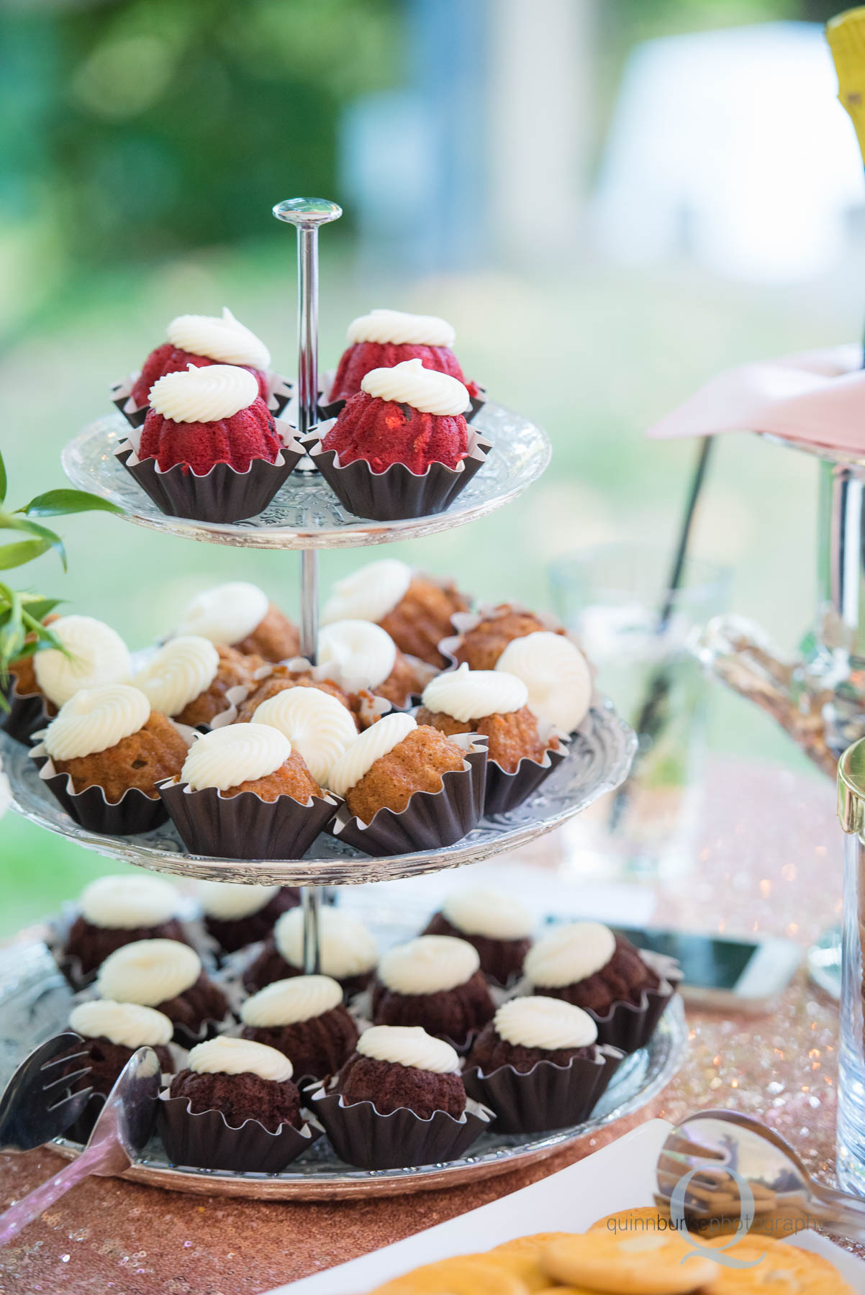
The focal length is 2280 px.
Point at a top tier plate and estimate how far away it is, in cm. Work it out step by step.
Pixel: (315, 496)
Endpoints: (74, 485), (540, 473)
Span in pixels = sqrt((540 - 74)^2 + (485 - 473)^2) = 466 px
Actual span ≈ 18.6 cm
Depth = focal length * actual span / span in pixels = 2280 * 18.6 / 466 = 91.0 cm
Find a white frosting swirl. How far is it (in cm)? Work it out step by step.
Pixel: (204, 393)
Endpoints: (148, 399), (257, 386)
Span in pixels = sqrt((257 - 148)^2 + (399 - 386)^2) = 110 px
Actual span ≈ 4.3 cm
Depth = focal length * actual span / span in pixels = 2280 * 4.3 / 110 = 89.1 cm
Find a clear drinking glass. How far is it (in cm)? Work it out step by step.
Pixel: (642, 698)
Endpoints: (637, 545), (648, 877)
Span in pixels = sqrt((648 - 637)^2 + (877 - 545)^2) = 332 px
Actual span ≈ 17.4 cm
Depth = focal length * actual span / span in pixels = 2280 * 17.4 / 332 = 119.5 cm
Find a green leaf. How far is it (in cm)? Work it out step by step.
Pixel: (68, 504)
Endpoints: (19, 509), (121, 508)
Span in pixels = sqrt((121 - 19)^2 + (509 - 508)^2) = 102 px
Actual span ≈ 4.0 cm
Depth = focal length * actual span / span in pixels = 2280 * 4.0 / 102 = 89.4 cm
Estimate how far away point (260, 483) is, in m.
0.881
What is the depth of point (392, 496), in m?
0.886
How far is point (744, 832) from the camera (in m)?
1.223
